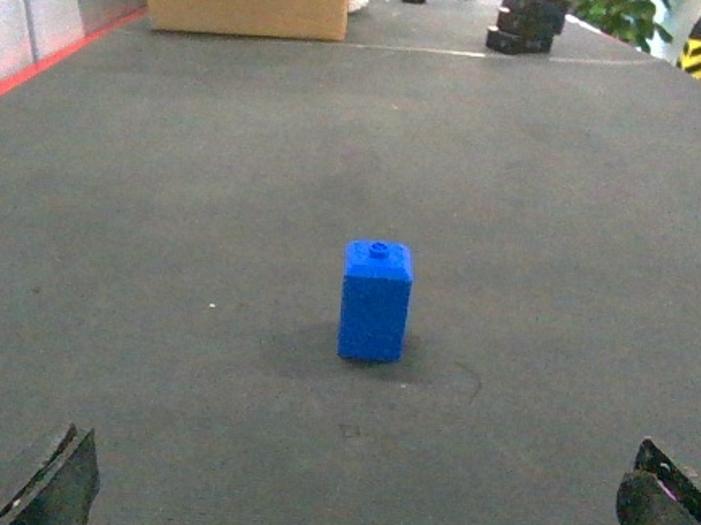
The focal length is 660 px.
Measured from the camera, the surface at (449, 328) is 19.6 in away.
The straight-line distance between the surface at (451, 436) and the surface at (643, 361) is 7.0 in.
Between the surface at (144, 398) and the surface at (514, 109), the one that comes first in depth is the surface at (144, 398).
